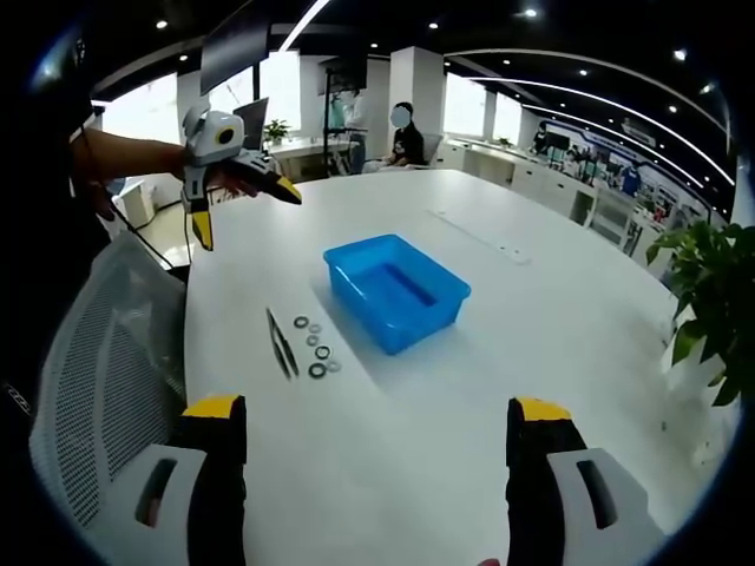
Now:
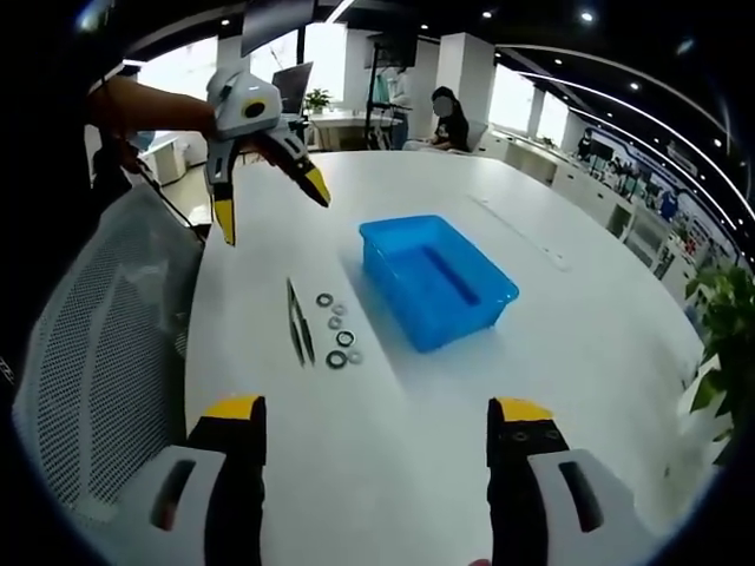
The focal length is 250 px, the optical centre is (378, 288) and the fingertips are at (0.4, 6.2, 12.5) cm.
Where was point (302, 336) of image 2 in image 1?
[285, 354]
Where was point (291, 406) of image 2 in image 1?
[278, 416]
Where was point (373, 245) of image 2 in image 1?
[337, 269]
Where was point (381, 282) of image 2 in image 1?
[348, 300]
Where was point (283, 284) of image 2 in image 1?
[263, 313]
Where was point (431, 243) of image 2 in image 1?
[391, 261]
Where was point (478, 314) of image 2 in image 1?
[438, 314]
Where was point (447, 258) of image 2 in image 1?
[407, 272]
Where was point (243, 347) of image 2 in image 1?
[234, 370]
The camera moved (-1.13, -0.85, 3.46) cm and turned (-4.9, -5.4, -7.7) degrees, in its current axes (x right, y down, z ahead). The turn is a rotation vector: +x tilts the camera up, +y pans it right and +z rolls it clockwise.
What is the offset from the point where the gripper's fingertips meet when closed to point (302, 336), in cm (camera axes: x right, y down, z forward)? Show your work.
In image 1: (285, 354)
Lens distortion: too large to triangulate
Depth ≈ 23.5 cm
Right of the camera ≈ -7.5 cm
Down from the camera ≈ 4.8 cm
From the fingertips = (right, down, depth) - fingertips = (-7.5, 4.8, 23.5) - (0.4, 6.2, 12.5) = (-7.9, -1.4, 11.0) cm
Would closing now pinch that exact spot? no
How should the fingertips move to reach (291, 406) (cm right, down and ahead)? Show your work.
In image 1: (278, 416)
Lens distortion: too large to triangulate
Depth ≈ 18.2 cm
Right of the camera ≈ -7.2 cm
Down from the camera ≈ 9.8 cm
From the fingertips = (right, down, depth) - fingertips = (-7.2, 9.8, 18.2) - (0.4, 6.2, 12.5) = (-7.6, 3.6, 5.7) cm
Would closing now pinch that exact spot? no
